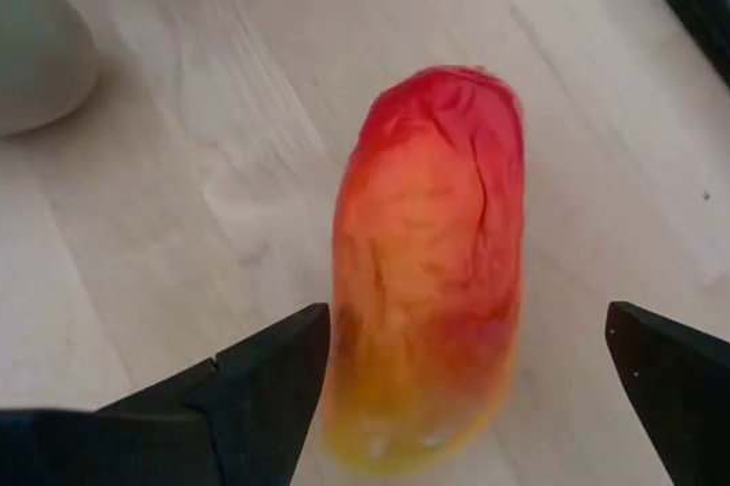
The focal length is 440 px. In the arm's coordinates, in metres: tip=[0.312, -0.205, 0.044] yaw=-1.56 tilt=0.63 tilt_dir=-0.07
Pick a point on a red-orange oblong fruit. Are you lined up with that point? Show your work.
Red-orange oblong fruit: pixel (423, 257)
Spot straight below the gripper: (467, 318)
Offset right in the image ≈ -0.011 m
Offset up in the image ≈ 0.014 m
Image right, in the arm's axes = (cos(yaw), sin(yaw)) = (cos(-1.56), sin(-1.56)) = (0.011, -1.000)
Image up, in the arm's axes = (-sin(yaw), cos(yaw)) = (1.000, 0.011)
Move = offset right · image right + offset up · image up = -0.011 · (0.011, -1.000) + 0.014 · (1.000, 0.011) = (0.014, 0.011) m
New position = tip + move = (0.312, -0.205) + (0.014, 0.011) = (0.326, -0.194) m
Distance to move = √(0.014² + 0.011²) = 0.018 m
Lined up (within 0.02 m)? 0.018 < 0.02, so yes
